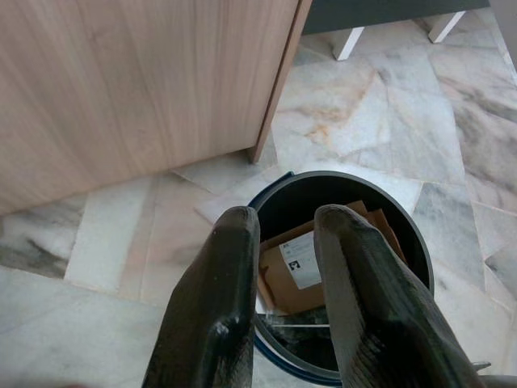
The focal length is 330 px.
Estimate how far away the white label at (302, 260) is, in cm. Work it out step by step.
Physical size ≈ 8.9 cm
Edges: (295, 238), (312, 285)
Size in pixels = √((312 − 295)² + (285 − 238)²) = 50 px
Depth = focal length × physical size ÷ size in pixels = 330 × 8.9 ÷ 50 = 58.7 cm
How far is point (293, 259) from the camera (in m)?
0.605
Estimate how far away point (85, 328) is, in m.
0.624
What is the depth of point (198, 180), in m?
0.773
